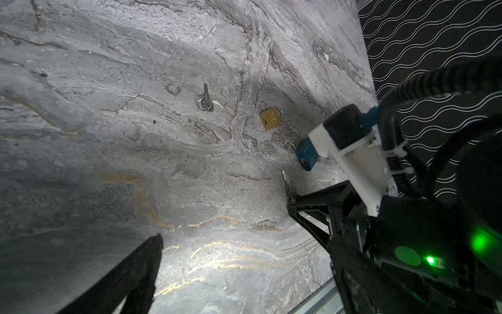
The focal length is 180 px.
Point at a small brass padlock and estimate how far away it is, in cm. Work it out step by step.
Position in the image: (271, 117)
Opposite edges: (268, 108), (276, 125)
Size in the image = √((276 - 268)² + (125 - 108)²) = 19 px
True size ≈ 2.5 cm
Distance = focal length × true size / size in the image = 180 × 2.5 / 19 = 23.7 cm
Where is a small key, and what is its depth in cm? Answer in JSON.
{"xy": [204, 101], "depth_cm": 19.7}
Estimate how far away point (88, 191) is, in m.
0.129
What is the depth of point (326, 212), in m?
0.190
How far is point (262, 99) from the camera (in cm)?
25.6
